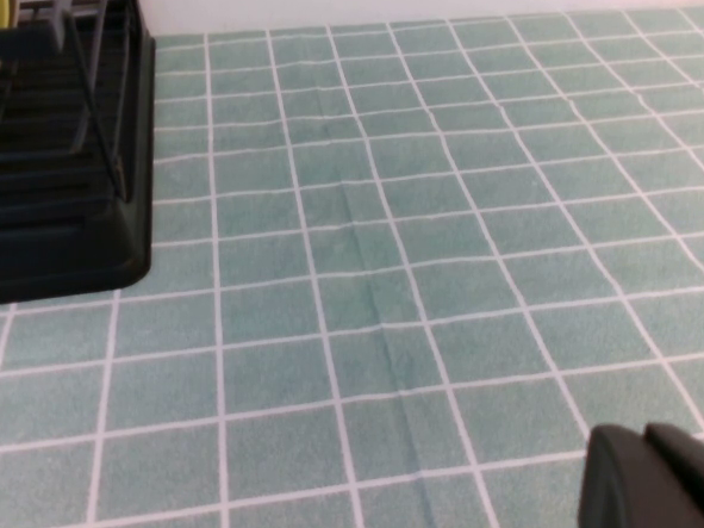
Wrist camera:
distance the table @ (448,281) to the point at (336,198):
9.3 cm
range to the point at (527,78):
54.4 cm
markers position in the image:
Not in the image
